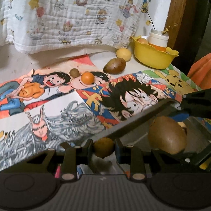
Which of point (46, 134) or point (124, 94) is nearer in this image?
point (46, 134)

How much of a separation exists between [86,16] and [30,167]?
379 millimetres

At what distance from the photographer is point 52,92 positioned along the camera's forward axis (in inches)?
10.84

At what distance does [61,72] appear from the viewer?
343 mm

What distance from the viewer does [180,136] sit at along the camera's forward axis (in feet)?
0.419

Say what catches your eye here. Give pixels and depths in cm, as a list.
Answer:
- small brown fruit [103, 147]: 14.1 cm
- cartoon poster [53, 105]: 23.9 cm
- metal tray [199, 138]: 22.8 cm

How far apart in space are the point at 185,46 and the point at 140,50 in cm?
38.6

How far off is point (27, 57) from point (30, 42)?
0.306 ft

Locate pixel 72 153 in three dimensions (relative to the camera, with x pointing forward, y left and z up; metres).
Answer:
(0.091, 0.027, -0.039)

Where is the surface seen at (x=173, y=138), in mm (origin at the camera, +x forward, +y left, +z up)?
(127, -84, -40)

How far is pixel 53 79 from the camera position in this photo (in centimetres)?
31.3

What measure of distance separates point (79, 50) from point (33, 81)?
173 millimetres

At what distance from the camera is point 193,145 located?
0.212 metres

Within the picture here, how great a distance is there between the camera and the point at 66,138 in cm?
19.2

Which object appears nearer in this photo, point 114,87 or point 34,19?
point 34,19

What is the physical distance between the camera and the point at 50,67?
338 mm

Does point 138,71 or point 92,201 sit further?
point 138,71

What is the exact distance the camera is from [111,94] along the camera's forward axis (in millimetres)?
299
